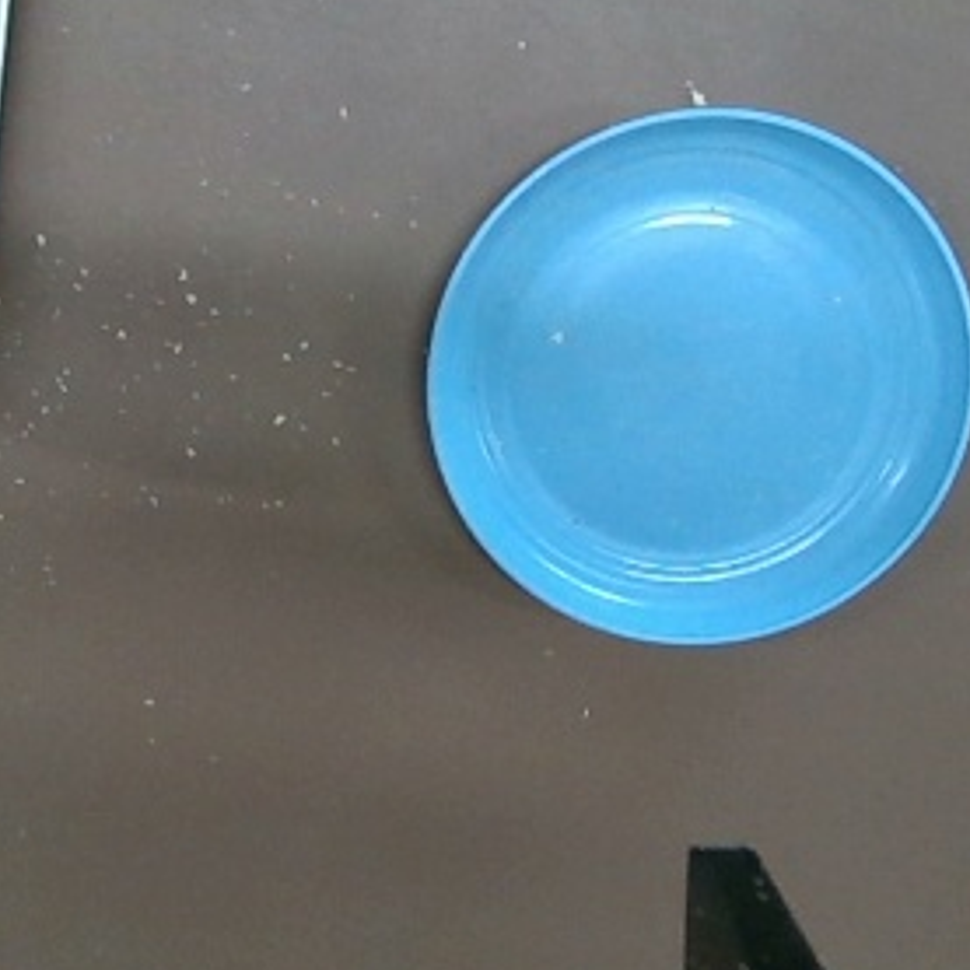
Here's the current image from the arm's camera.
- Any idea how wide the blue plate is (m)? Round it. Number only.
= 0.20
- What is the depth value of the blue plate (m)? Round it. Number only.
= 0.51
